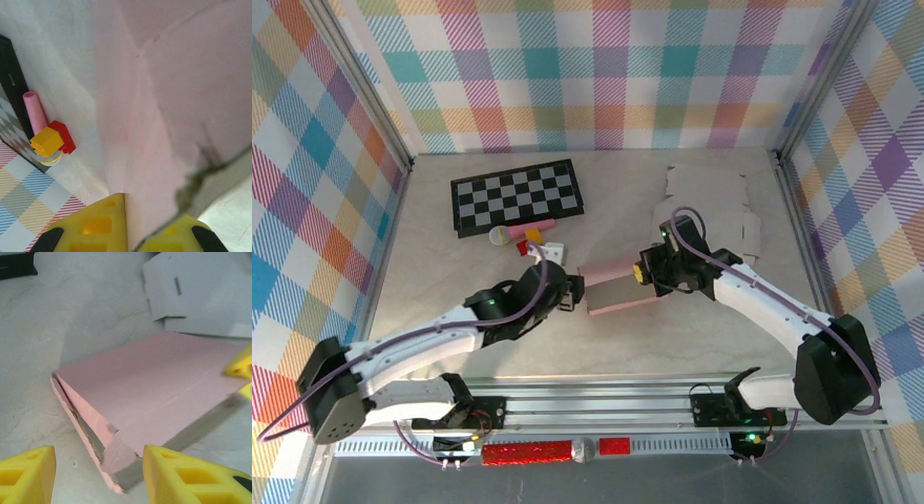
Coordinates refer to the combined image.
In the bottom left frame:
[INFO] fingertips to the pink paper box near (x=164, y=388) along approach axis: 8.8 cm
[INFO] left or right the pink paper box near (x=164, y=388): right
